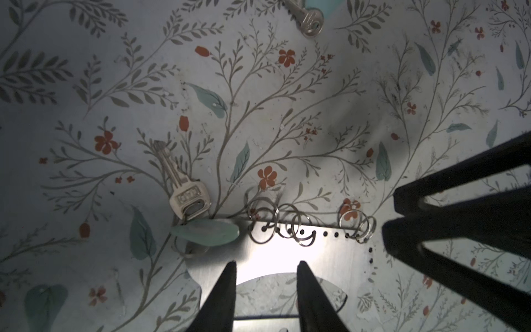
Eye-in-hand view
sideways and up-down gripper shift to the tagged key at (184, 187) = left by 0.053 m, up by 0.020 m
depth to the tagged key at (184, 187) = 0.124 m
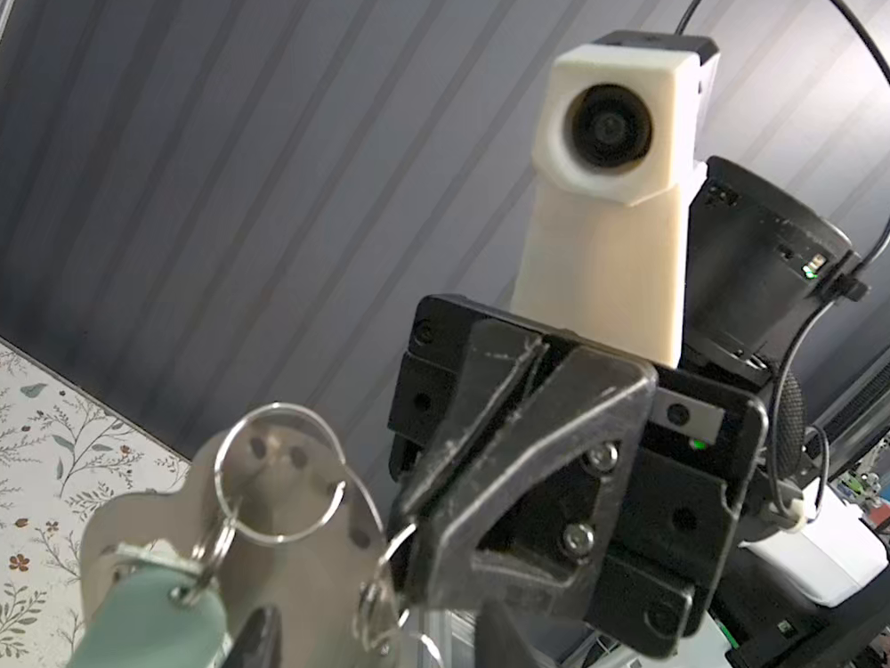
depth to the plate at (323, 585) = 0.108 m
